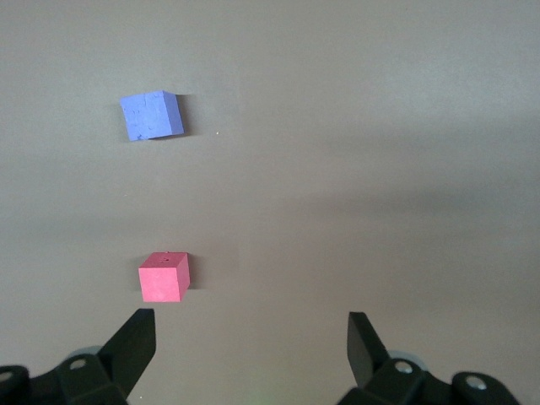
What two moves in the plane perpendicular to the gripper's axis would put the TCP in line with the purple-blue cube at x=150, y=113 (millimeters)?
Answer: Left by 157mm, then up by 163mm.
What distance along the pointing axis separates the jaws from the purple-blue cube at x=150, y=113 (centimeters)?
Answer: 29.6cm.
